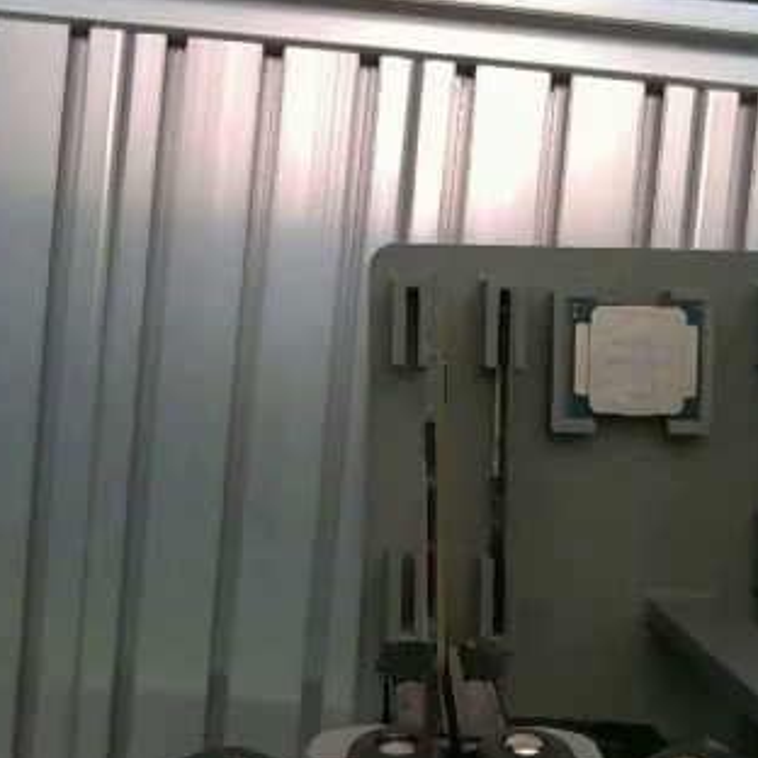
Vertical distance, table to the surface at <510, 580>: 2.3cm
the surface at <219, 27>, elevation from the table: 0.0cm
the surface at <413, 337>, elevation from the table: 2.3cm
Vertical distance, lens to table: 39.7cm
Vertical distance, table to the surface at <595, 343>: 2.3cm
